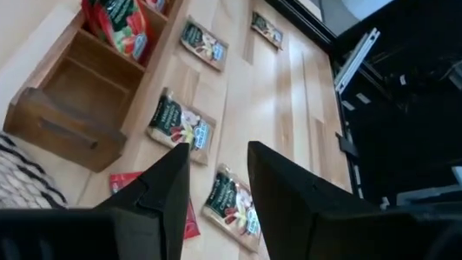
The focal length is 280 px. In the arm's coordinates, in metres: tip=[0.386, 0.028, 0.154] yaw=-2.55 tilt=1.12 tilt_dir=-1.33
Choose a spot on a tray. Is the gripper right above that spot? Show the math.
Tray: pixel (94, 88)
Spot straight below the gripper: (91, 236)
Offset right in the picture ≈ -0.030 m
Offset up in the picture ≈ 0.118 m
Picture right, in the arm's axes = (cos(yaw), sin(yaw)) = (cos(-2.55), sin(-2.55)) = (-0.830, -0.558)
Picture up, in the arm's axes = (-sin(yaw), cos(yaw)) = (0.558, -0.830)
Move = offset right · picture right + offset up · picture up = -0.030 · (-0.830, -0.558) + 0.118 · (0.558, -0.830) = (0.091, -0.081) m
Goal = tip + move = (0.386, 0.028) + (0.091, -0.081) = (0.477, -0.053) m
Length of the move = √(0.091² + (-0.081)²) = 0.122 m
Lined up (within 0.02 m)? 0.122 ≥ 0.02, so no
